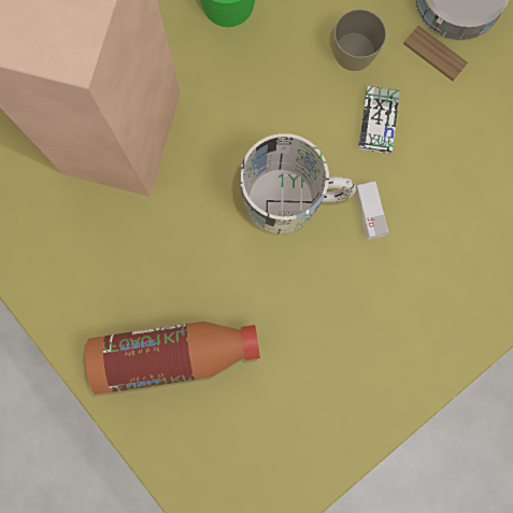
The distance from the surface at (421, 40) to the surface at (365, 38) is 5.4 cm.
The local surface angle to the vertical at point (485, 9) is 90 deg.
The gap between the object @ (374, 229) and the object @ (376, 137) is 3.3 cm.
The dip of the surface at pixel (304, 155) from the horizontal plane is 88 deg.
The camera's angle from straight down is 9 deg.
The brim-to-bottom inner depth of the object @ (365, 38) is 3.6 cm.
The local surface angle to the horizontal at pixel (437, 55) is 0 deg.
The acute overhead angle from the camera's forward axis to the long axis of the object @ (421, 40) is 53 deg.
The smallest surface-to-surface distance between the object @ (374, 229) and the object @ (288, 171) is 1.7 cm.
